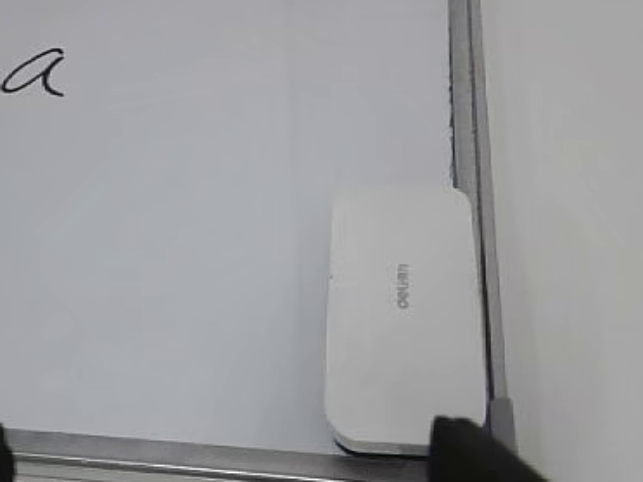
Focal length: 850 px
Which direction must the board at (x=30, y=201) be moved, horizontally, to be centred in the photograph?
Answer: right
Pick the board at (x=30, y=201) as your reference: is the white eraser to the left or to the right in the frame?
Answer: right
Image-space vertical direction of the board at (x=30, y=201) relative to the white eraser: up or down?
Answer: up
